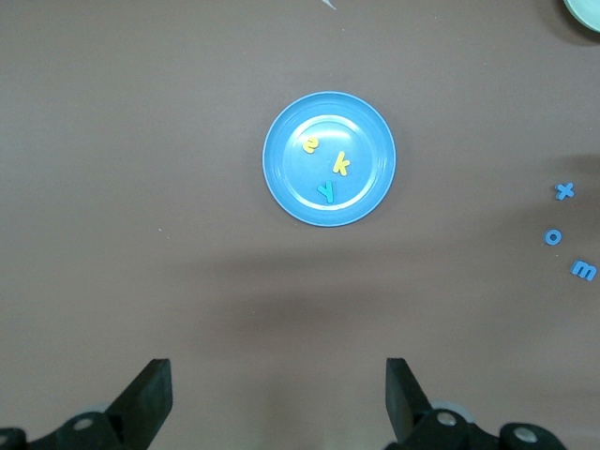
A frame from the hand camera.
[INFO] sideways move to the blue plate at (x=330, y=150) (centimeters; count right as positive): 5
